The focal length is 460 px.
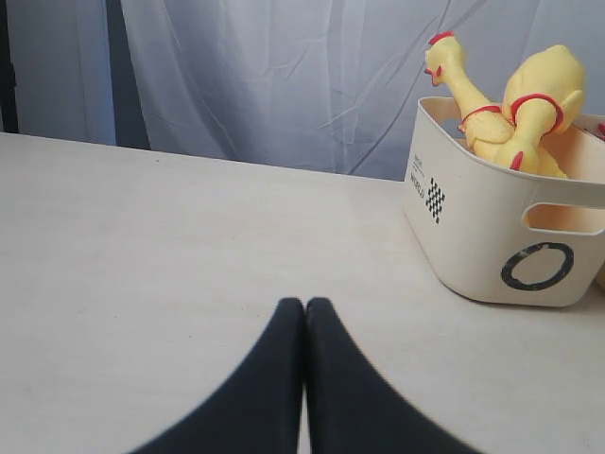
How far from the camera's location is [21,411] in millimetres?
303

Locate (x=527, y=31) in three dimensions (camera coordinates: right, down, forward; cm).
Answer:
(35.3, -27.3, 73.7)

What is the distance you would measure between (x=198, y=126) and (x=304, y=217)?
440mm

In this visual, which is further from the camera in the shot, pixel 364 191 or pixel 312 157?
pixel 312 157

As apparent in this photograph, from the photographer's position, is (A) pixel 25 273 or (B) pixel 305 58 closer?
(A) pixel 25 273

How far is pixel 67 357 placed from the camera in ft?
1.133

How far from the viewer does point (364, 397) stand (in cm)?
7.3

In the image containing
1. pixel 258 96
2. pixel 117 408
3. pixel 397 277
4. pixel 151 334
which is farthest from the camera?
pixel 258 96

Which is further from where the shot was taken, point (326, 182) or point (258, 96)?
point (258, 96)

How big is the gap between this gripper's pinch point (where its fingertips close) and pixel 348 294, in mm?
339

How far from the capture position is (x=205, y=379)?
34.4cm

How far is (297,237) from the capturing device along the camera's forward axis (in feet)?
1.743

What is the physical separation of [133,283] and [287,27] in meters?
0.508

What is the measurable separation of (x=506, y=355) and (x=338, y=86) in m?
0.522

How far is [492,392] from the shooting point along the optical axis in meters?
0.369

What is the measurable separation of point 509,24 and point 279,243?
0.522 metres

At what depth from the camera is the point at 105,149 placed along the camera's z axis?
2.221 feet

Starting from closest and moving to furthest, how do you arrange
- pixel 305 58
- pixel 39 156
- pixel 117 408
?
pixel 117 408 < pixel 39 156 < pixel 305 58

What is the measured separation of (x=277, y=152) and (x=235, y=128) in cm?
9.2

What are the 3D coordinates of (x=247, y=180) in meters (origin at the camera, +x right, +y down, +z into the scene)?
(-0.076, -0.036, 0.646)

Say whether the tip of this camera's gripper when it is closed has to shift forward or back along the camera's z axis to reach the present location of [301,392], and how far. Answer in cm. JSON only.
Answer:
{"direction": "back", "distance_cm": 2.8}

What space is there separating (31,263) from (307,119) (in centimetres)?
52.0

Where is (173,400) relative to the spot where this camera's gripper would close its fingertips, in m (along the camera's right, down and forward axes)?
(-0.091, 0.103, 0.206)

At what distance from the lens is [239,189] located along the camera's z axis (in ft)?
2.035

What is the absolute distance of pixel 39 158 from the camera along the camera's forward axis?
626 mm

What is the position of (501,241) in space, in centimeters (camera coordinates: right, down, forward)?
(18.0, 3.2, 42.2)

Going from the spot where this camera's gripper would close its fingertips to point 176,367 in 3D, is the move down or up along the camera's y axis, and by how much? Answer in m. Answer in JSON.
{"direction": "down", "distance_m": 0.089}
